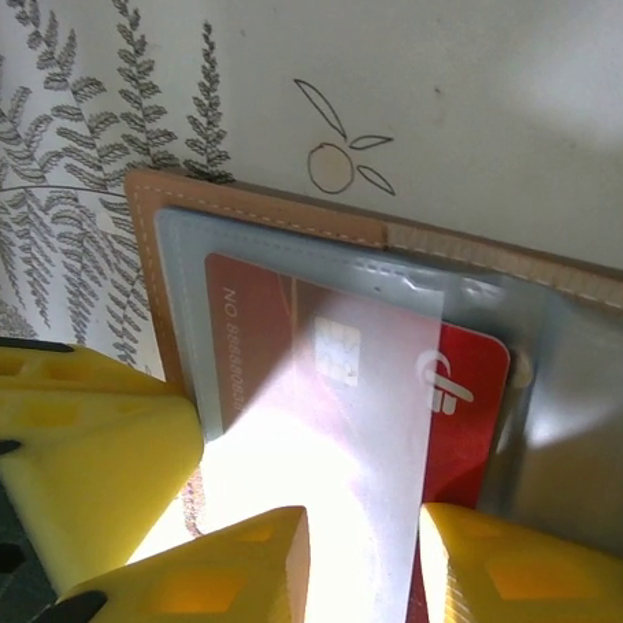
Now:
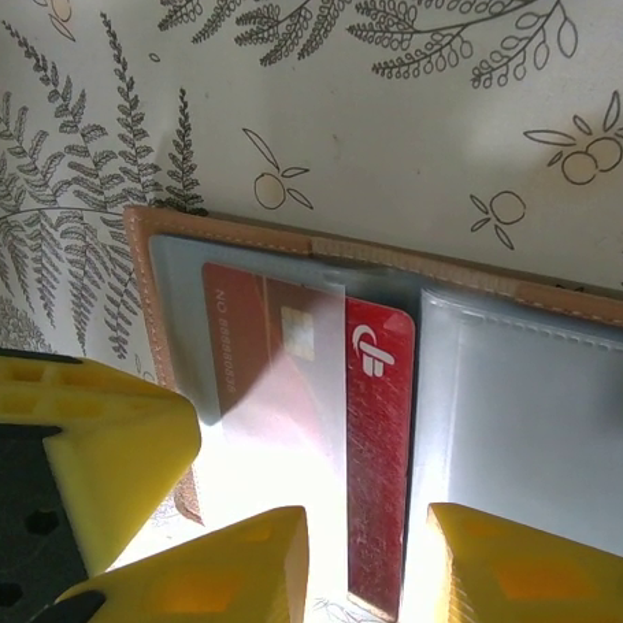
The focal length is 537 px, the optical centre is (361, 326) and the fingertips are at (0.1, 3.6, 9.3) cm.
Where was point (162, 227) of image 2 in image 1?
[173, 199]
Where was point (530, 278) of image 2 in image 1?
out of view
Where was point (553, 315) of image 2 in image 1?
out of view
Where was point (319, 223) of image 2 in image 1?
[402, 210]
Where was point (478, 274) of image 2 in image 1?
out of view
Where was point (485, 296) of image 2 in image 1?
out of view
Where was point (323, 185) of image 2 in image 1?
[414, 161]
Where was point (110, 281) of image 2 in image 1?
[113, 278]
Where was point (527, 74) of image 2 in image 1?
out of view
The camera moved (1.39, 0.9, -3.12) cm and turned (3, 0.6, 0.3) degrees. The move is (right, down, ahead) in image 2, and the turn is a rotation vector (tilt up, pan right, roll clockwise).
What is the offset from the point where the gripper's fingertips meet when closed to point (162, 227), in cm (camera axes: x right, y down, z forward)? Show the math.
In image 1: (173, 199)
Lens distortion: small
Corrected for the turn = (173, 199) rotated by (-3, -0.6, -0.3) degrees = (168, 229)
Disparity in x = 168 − 162 = 6 px, too small to triangulate
Depth by eye ≈ 13.5 cm
Right of the camera = (x − centre x) × depth / focal length = (162 − 361) × 13.5 / 537 = -5.0 cm
Down from the camera = (y − centre y) × depth / focal length = (227 − 326) × 13.5 / 537 = -2.5 cm
From the fingertips = (right, down, depth) − fingertips = (-5.0, -2.5, 13.5) − (0.1, 3.6, 9.3) = (-5.1, -6.1, 4.2) cm
Would the fingertips close on that exact spot? no
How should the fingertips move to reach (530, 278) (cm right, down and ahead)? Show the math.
In image 1: out of view, so can't triangulate
Depth by eye ≈ 9.2 cm
Right of the camera = (x − centre x) × depth / focal length = (530 − 361) × 9.2 / 537 = 2.9 cm
Down from the camera = (y − centre y) × depth / focal length = (278 − 326) × 9.2 / 537 = -0.8 cm
From the fingertips = (right, down, depth) − fingertips = (2.9, -0.8, 9.2) − (0.1, 3.6, 9.3) = (2.8, -4.4, -0.1) cm
Would the fingertips close on that exact spot? no
